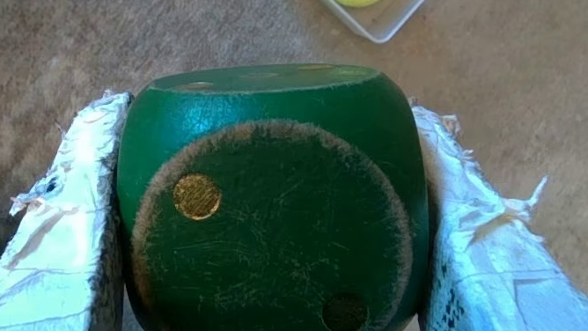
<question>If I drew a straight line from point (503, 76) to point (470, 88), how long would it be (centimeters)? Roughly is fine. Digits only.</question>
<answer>3</answer>
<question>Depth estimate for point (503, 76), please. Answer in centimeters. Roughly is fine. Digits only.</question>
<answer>58</answer>
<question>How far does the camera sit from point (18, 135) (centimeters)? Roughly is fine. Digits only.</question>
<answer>53</answer>
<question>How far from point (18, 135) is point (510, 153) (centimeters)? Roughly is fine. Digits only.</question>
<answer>49</answer>
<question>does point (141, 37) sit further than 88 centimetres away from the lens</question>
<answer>no</answer>
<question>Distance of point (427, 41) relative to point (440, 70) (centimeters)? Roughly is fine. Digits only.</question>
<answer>3</answer>
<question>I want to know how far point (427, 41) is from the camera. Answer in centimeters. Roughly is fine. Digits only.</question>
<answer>57</answer>
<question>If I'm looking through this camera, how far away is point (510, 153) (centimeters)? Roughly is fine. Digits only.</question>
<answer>59</answer>
